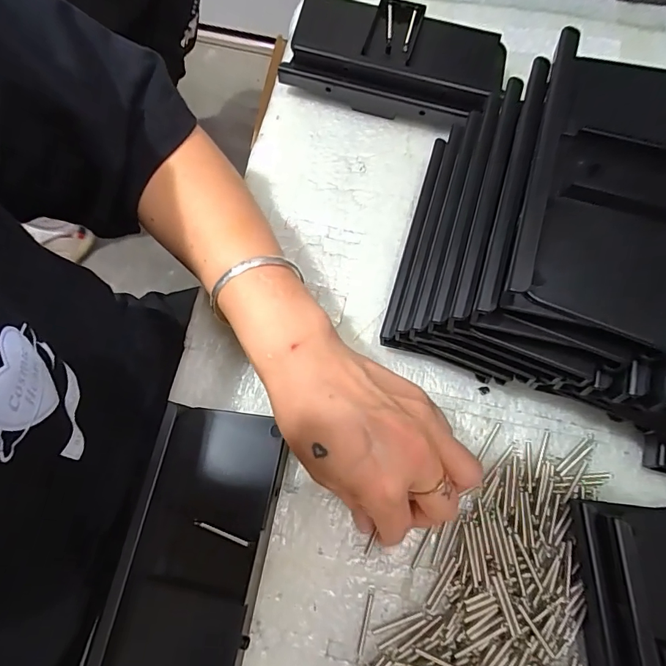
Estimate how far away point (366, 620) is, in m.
0.25
